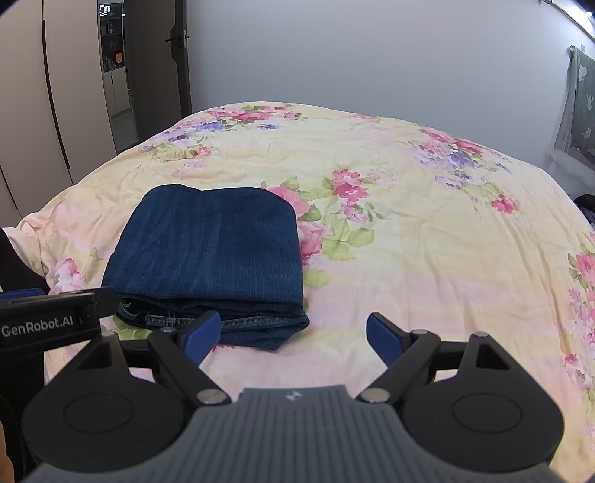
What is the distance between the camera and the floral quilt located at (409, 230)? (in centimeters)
Its depth is about 48.3 centimeters.
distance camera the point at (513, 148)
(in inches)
65.5 inches, roughly.
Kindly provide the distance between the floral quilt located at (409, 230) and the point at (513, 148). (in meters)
Around 2.141 meters, point to point.
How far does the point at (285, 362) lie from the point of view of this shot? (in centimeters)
I'd estimate 29.3 centimeters.
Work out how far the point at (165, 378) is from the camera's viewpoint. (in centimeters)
I'd estimate 6.9 centimeters.
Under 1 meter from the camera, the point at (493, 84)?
Nope
